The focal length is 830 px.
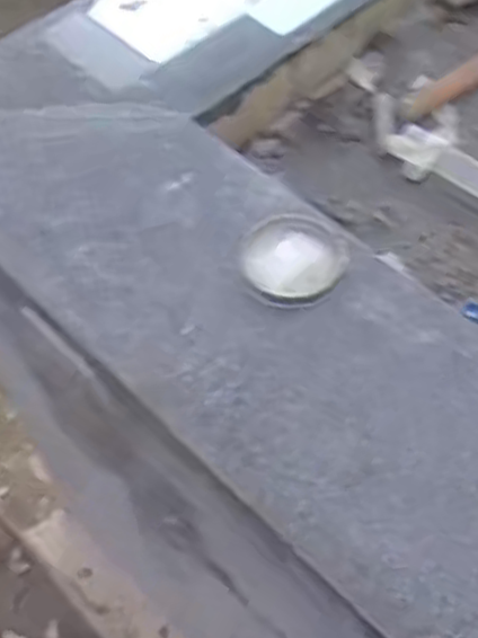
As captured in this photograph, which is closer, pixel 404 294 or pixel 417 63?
pixel 404 294

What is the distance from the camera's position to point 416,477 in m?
0.578

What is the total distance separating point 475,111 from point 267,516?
60.5 centimetres

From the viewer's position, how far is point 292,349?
643 millimetres

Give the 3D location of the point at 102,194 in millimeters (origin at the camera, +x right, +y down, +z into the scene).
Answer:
(-123, -113, 749)

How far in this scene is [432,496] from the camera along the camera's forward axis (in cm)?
57.0

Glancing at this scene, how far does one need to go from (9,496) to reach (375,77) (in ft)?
3.857

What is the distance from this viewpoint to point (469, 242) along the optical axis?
0.829 m

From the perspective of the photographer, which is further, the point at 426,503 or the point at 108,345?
the point at 108,345

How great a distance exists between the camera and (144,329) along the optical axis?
65.3cm

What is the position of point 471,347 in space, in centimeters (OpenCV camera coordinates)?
(18.0, 2.2, 63.3)

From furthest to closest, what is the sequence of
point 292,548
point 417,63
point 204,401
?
point 417,63 > point 204,401 > point 292,548

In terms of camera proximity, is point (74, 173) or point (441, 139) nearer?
point (74, 173)

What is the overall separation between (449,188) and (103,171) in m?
0.362

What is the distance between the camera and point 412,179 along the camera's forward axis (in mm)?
877

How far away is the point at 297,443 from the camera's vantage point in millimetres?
596

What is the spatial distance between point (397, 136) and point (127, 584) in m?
1.029

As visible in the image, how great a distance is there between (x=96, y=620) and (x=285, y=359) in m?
1.127

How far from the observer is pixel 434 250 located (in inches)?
32.62

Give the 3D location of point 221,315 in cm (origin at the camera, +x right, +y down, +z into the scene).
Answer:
(-1.4, -0.4, 66.3)

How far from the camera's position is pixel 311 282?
26.30 inches

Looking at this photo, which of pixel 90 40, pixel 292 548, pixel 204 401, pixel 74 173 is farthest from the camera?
pixel 90 40

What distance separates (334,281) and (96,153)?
27.0cm
